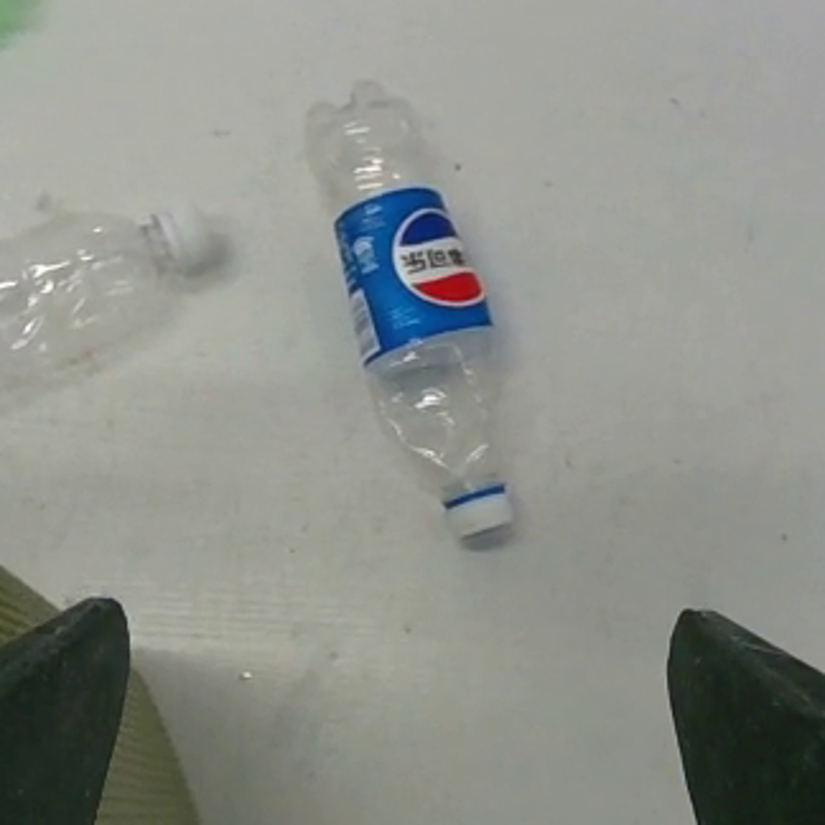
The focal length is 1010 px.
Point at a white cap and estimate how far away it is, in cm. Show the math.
Location: (477, 515)
Endpoints: (449, 523), (509, 503)
Span in the image = sqrt((509 - 449)^2 + (523 - 503)^2) = 63 px
Physical span: about 3.0 cm
Depth = focal length * physical span / span in the image = 1010 * 3.0 / 63 = 48.1 cm
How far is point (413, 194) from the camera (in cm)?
48.5
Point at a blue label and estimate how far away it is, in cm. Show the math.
Location: (408, 273)
Endpoints: (384, 194), (427, 338)
Span in the image = sqrt((427 - 384)^2 + (338 - 194)^2) = 150 px
Physical span: about 7.5 cm
Depth = focal length * physical span / span in the image = 1010 * 7.5 / 150 = 50.5 cm
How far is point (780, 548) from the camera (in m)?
0.491
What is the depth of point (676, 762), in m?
0.464
